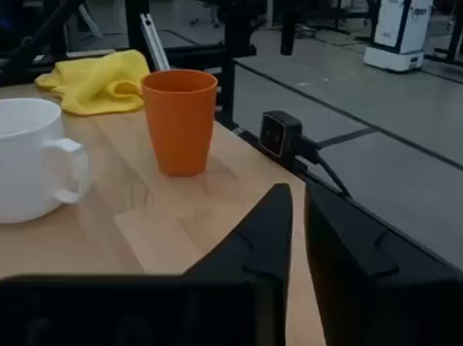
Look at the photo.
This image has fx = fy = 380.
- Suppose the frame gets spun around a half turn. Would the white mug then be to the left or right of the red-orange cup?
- right
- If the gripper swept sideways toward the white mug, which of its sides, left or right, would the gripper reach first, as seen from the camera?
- right
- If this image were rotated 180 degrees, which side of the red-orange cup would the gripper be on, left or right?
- left
